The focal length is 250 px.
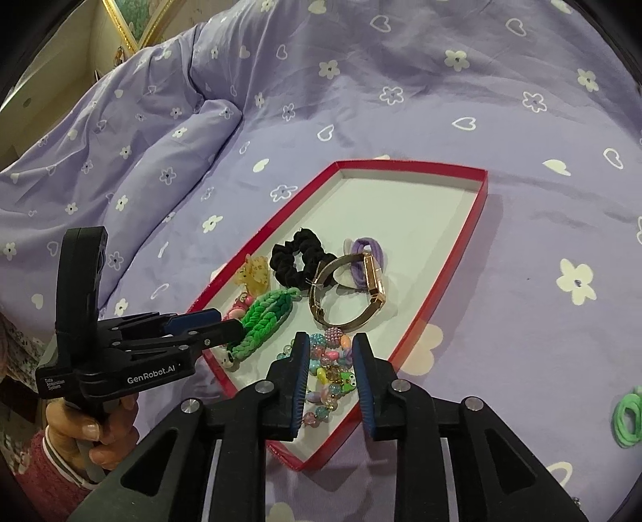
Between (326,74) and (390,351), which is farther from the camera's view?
(326,74)

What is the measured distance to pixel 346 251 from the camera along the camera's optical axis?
22.9 centimetres

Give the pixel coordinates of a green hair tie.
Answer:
(630, 414)

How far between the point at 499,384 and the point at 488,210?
6.20 inches

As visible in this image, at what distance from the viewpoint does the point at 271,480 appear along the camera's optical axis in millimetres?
118

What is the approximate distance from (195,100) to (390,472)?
0.993 m

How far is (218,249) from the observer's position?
0.330 m

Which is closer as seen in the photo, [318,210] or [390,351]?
[390,351]

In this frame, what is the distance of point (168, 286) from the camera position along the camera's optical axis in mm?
329

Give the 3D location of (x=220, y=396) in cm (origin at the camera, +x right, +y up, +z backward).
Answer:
(-9.2, -10.4, -18.2)

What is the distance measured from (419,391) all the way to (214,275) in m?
0.288

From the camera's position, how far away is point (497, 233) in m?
0.173

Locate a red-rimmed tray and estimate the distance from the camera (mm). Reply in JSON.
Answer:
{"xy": [480, 200], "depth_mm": 178}

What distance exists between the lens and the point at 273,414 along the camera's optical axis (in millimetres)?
70

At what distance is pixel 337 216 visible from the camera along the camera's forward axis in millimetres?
280

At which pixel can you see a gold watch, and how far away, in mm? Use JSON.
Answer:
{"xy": [373, 280], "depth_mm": 170}

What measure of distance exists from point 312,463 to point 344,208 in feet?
0.836

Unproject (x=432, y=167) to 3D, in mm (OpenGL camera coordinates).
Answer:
(116, 118, -233)

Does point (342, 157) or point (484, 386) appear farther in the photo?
point (342, 157)

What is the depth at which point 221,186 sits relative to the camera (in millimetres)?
472

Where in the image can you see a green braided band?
[267, 317]
